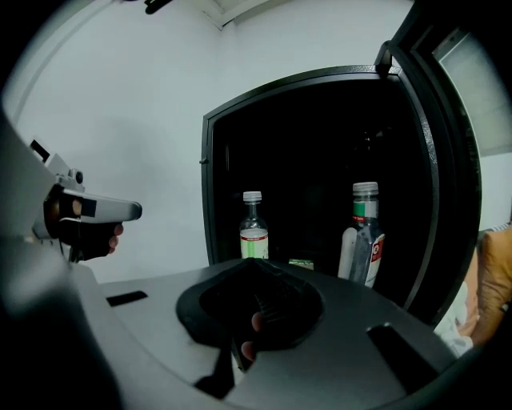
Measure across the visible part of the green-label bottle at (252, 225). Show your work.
Physical size ≈ 5.4 cm
Endpoints: (240, 225), (266, 225)
Apparent size = 266 - 240 = 26 px
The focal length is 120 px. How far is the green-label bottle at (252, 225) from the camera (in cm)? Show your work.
Distance = focal length × physical size / apparent size = 120 × 5.4 / 26 = 24.9 cm
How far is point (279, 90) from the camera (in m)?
0.15
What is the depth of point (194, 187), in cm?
56.8
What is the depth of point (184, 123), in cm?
50.2
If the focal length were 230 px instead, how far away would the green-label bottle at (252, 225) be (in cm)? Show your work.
Distance = focal length × physical size / apparent size = 230 × 5.4 / 26 = 47.8 cm
